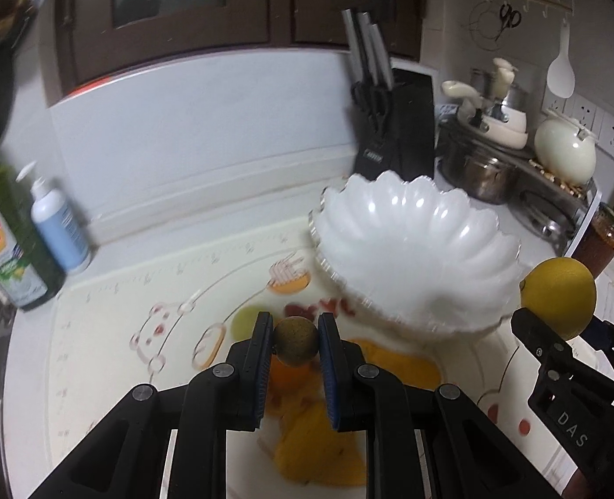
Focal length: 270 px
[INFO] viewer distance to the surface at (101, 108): 25.8 cm
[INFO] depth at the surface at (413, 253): 36.6 cm
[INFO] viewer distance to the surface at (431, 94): 37.7 cm
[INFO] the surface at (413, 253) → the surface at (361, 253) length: 8.1 cm
